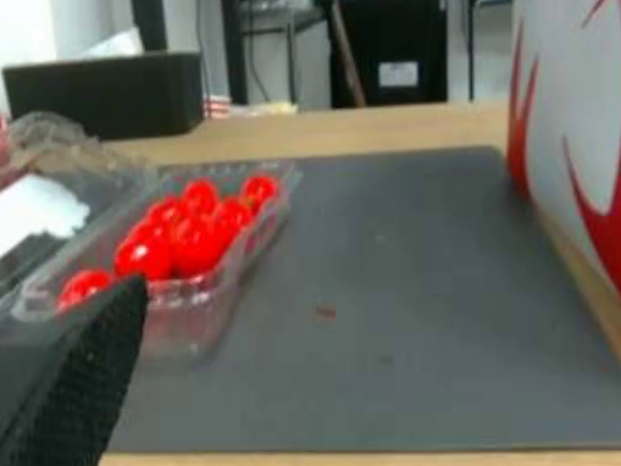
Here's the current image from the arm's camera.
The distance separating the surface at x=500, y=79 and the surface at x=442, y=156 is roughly 2.300m.
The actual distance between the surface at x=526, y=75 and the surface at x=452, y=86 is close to 2.505m.
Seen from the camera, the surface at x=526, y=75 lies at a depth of 0.380m.
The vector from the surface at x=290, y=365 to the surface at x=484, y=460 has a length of 0.099m.
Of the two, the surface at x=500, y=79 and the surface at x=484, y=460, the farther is the surface at x=500, y=79.
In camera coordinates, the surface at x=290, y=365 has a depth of 0.275m.
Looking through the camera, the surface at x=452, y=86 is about 2.788m away.
